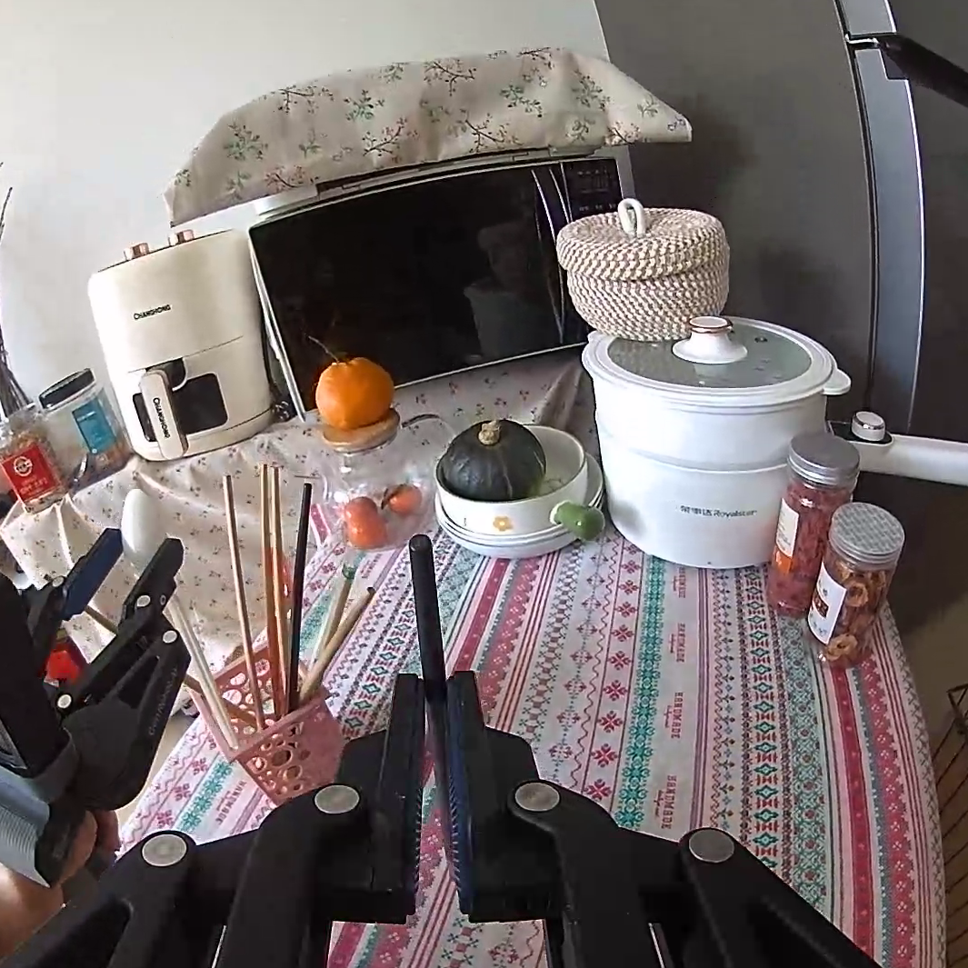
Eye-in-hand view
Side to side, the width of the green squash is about 4.0 in.
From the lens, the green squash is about 20.1 in away.
